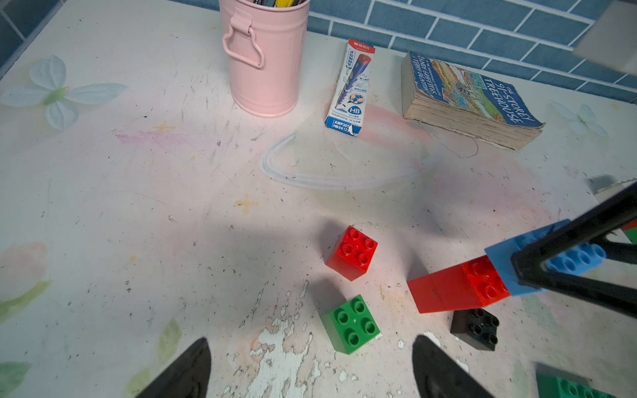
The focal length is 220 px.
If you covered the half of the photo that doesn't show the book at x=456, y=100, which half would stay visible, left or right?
right

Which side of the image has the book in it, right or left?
right

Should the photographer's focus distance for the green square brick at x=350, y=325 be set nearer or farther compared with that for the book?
nearer

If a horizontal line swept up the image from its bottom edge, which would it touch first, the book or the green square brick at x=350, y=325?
the green square brick

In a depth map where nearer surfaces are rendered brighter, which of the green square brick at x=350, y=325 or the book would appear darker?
the book

